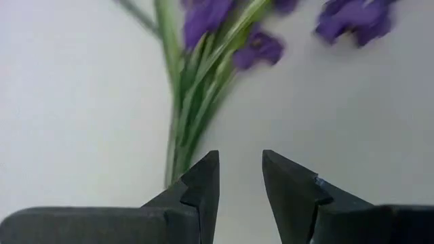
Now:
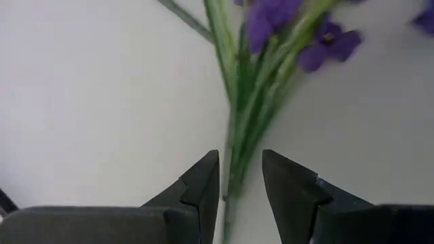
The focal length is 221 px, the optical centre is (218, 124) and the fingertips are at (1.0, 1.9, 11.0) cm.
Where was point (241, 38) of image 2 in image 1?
[184, 37]
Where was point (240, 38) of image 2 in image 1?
[183, 37]
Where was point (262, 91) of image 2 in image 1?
[202, 88]
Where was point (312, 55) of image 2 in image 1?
[244, 57]
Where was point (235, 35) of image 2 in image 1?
[179, 35]
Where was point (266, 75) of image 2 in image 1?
[205, 72]
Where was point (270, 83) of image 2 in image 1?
[210, 81]
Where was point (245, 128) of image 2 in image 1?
[187, 121]
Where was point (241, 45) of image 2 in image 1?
[184, 45]
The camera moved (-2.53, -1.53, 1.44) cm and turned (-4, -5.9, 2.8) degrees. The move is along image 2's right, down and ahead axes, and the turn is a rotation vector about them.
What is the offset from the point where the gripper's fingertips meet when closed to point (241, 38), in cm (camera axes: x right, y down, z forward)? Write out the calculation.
Same point in image 1: (184, 37)
Lens distortion: small
Corrected for the turn = (184, 37) rotated by (4, 5.9, -2.8) degrees = (202, 21)
Shift in x = 202 - 241 = -39 px
Pixels from centre = 202 - 218 = -16 px
Depth = (focal length × move right - pixels from centre × move ahead) / shift = (221 × (-2.53) - (-16) × 1.44) / (-39) = (-559.13 - (-23.04)) / (-39) = -536.09 / (-39) = 13.7 cm
Right of the camera = (x - centre x) × depth / focal length = (241 - 218) × 13.7 / 221 = 1.4 cm
Down from the camera = (y - centre y) × depth / focal length = (38 - 124) × 13.7 / 221 = -5.3 cm
Offset = (right, down, depth) - fingertips = (1.4, -5.3, 13.7) - (1.0, 1.9, 11.0) = (0.4, -7.2, 2.7) cm
Between the fingers? no
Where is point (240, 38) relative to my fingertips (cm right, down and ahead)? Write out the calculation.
Same point in image 1: (183, 37)
Lens distortion: small
Corrected for the turn = (183, 37) rotated by (4, 5.9, -2.8) degrees = (201, 21)
Shift in x = 201 - 240 = -39 px
Pixels from centre = 201 - 218 = -17 px
Depth = (focal length × move right - pixels from centre × move ahead) / shift = (221 × (-2.53) - (-17) × 1.44) / (-39) = (-559.13 - (-24.48)) / (-39) = -534.65 / (-39) = 13.7 cm
Right of the camera = (x - centre x) × depth / focal length = (240 - 218) × 13.7 / 221 = 1.4 cm
Down from the camera = (y - centre y) × depth / focal length = (38 - 124) × 13.7 / 221 = -5.3 cm
Offset = (right, down, depth) - fingertips = (1.4, -5.3, 13.7) - (1.0, 1.9, 11.0) = (0.4, -7.2, 2.7) cm
Between the fingers? no
